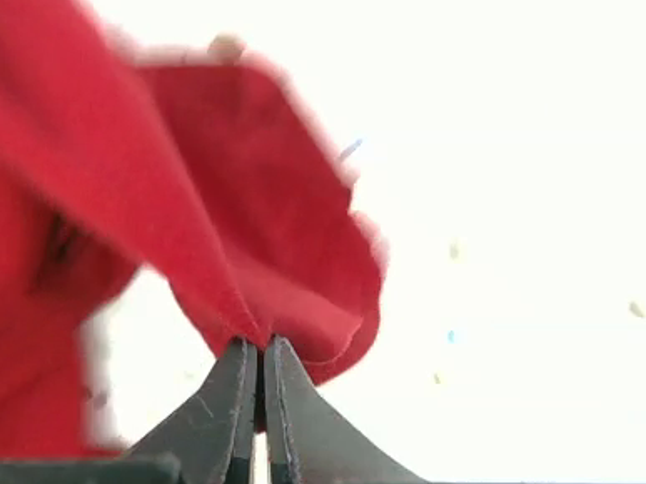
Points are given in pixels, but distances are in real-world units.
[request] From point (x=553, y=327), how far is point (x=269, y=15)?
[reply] 23.7 cm
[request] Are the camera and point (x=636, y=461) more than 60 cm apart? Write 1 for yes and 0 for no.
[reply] 0
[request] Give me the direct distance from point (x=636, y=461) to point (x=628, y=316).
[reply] 7.8 cm
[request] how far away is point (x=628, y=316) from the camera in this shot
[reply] 36.2 cm
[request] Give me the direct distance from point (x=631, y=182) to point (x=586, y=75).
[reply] 6.2 cm
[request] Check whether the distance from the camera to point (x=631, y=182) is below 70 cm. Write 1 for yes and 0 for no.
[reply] 1
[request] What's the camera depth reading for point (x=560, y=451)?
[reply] 36.0 cm
